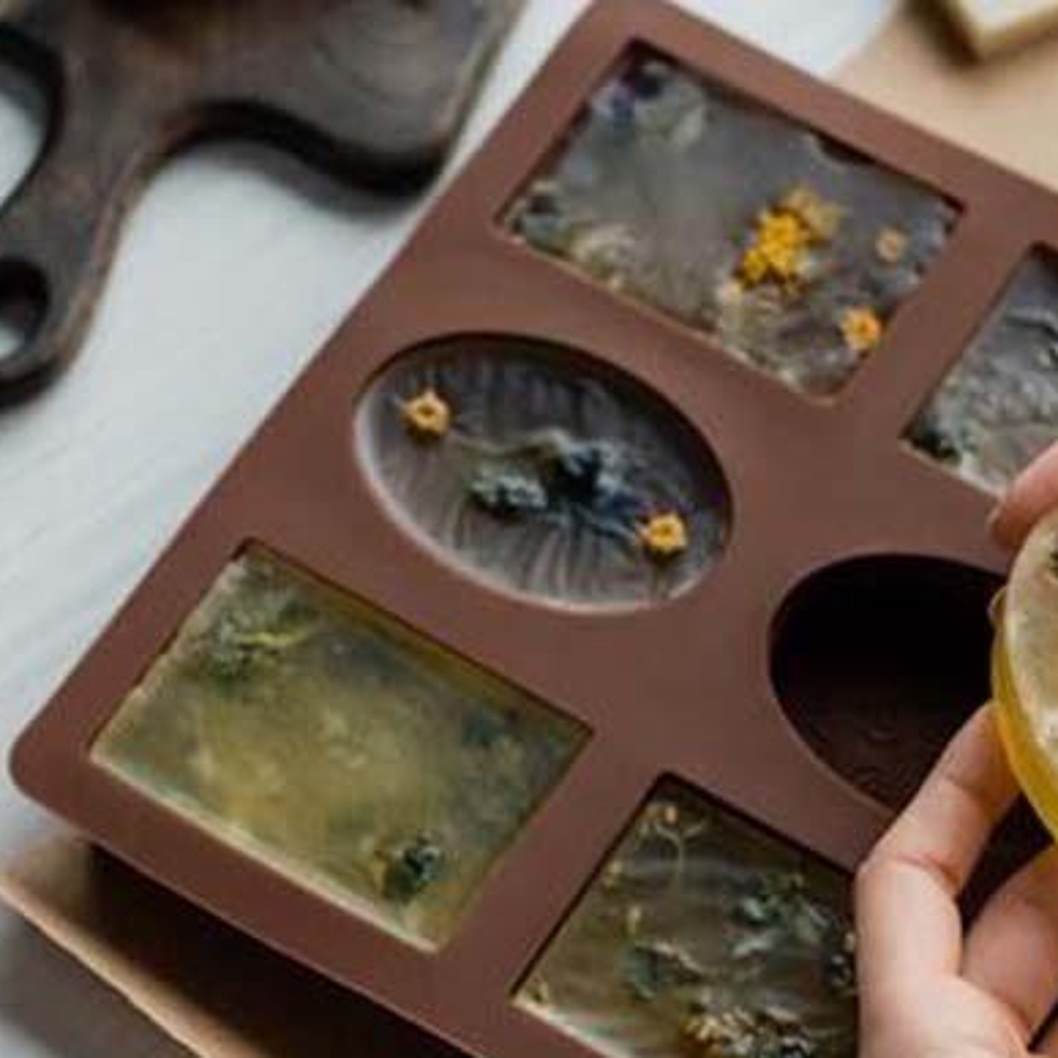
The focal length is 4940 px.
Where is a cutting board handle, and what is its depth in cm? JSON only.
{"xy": [39, 254], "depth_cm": 96.1}
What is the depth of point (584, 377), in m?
0.94
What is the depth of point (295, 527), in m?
0.91
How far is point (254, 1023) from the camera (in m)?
0.90
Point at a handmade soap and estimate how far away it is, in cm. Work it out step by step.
Pixel: (339, 748)
Edge pixels: (148, 672), (519, 824)
Size in pixels = sqrt((519 - 148)^2 + (824 - 672)^2) = 401 px
Physical size: about 7.3 cm
Distance = focal length * physical size / size in pixels = 4940 * 7.3 / 401 = 89.9 cm
